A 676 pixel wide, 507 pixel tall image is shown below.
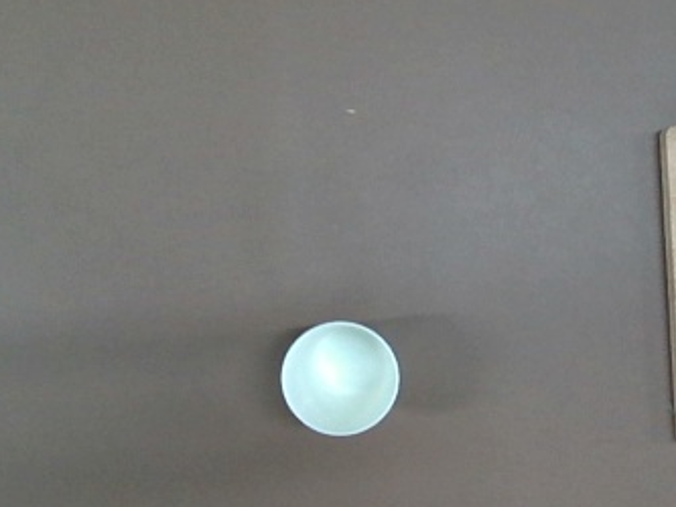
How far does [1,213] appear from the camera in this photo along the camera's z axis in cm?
61.6

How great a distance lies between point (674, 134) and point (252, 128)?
0.308 metres

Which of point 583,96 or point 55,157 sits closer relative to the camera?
point 583,96

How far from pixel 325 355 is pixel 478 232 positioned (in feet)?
0.482

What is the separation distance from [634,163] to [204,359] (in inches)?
13.96

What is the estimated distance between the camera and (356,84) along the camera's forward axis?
59.0cm

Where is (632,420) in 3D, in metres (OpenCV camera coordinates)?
(0.225, 0.128, 0.573)

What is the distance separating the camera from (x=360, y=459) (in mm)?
594

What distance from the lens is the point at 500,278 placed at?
582mm

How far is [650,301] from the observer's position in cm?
57.0

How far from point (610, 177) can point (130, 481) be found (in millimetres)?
430

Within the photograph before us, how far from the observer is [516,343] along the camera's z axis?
1.907 ft

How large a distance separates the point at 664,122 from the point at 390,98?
0.670 feet

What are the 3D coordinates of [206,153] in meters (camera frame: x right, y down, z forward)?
(-0.095, -0.072, 0.601)

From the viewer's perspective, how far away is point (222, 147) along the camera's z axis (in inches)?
23.62

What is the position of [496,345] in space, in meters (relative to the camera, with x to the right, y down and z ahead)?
(0.120, 0.070, 0.583)

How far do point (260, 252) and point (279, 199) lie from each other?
0.041 meters

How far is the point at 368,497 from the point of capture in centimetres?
59.3

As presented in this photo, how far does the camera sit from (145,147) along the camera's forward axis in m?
0.605

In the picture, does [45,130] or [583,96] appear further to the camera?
[45,130]
